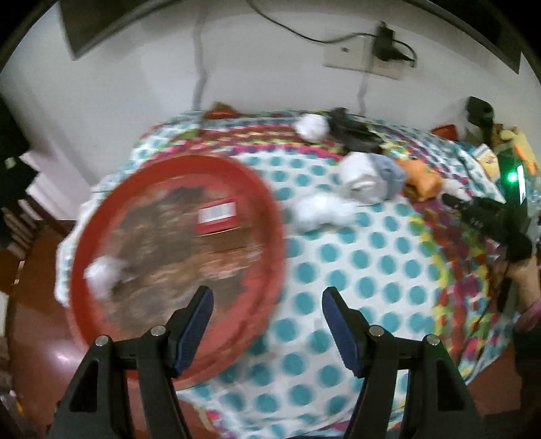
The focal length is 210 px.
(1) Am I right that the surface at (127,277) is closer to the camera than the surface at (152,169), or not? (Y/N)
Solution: Y
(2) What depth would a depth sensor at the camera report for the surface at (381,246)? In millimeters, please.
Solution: 224 millimeters
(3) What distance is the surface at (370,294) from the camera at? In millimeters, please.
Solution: 196 millimeters
